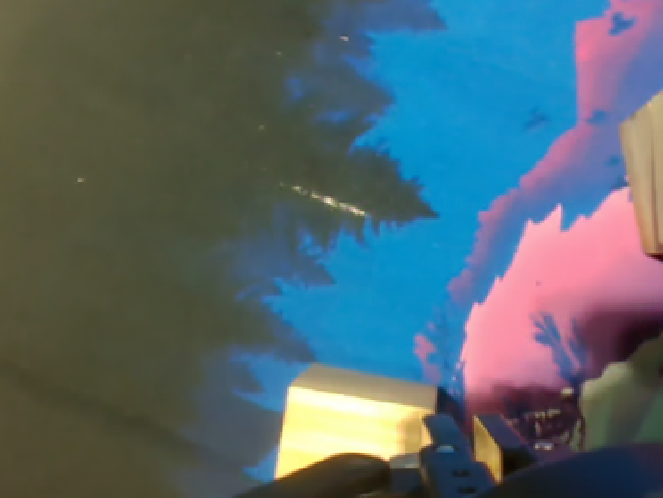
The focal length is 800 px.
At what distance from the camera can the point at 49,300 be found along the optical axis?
404 mm

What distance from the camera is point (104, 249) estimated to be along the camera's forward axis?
401mm

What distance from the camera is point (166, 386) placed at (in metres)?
0.396

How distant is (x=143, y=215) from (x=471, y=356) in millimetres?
173

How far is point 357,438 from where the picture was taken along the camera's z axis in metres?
0.326

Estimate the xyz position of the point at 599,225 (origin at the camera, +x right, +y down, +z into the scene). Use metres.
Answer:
(0.123, -0.011, 0.369)

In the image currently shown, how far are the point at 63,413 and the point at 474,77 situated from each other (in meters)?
0.259

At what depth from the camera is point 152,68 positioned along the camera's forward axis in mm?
398

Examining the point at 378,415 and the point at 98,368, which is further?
the point at 98,368

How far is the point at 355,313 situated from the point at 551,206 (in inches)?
4.09

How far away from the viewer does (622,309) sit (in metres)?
0.367

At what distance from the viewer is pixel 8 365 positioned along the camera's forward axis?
0.407 m

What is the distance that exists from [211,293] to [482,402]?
0.139 metres

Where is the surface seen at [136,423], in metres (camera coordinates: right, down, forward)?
(-0.096, 0.086, 0.398)

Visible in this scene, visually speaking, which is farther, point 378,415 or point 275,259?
point 275,259

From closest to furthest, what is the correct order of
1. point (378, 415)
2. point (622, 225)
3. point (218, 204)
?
point (378, 415), point (622, 225), point (218, 204)

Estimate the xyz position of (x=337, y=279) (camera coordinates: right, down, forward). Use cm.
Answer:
(0.3, 1.5, 38.5)

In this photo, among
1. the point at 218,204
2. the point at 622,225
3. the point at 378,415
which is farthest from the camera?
the point at 218,204

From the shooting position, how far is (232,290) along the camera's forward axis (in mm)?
392

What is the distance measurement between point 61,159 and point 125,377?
11.3 centimetres

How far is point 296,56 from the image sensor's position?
38.8cm

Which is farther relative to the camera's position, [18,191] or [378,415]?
[18,191]

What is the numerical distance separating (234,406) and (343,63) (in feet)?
0.568
